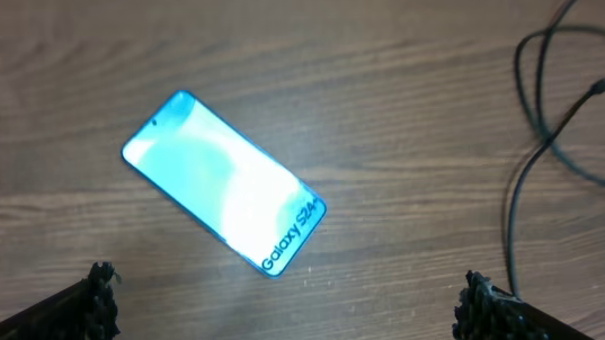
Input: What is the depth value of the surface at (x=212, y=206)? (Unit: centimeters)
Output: 28.4 centimeters.
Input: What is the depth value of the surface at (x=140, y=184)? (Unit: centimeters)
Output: 28.2 centimeters.
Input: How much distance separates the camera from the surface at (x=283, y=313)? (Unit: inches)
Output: 11.4 inches.
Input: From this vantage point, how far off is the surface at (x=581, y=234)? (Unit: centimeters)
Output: 37.2 centimeters.
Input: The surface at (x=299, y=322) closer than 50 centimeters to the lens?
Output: Yep.
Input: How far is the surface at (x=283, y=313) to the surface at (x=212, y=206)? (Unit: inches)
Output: 4.0 inches.
